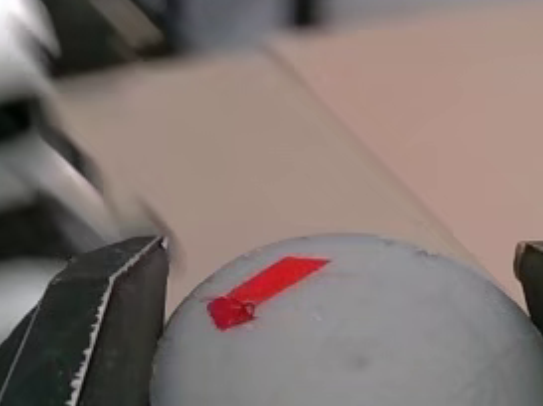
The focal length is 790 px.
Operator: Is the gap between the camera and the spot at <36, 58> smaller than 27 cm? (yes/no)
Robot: yes
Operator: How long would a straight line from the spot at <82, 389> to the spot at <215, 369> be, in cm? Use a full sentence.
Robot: A straight line from the spot at <82, 389> to the spot at <215, 369> would be 2.2 cm long.
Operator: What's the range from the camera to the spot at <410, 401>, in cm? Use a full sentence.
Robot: The depth of the spot at <410, 401> is 8.1 cm.
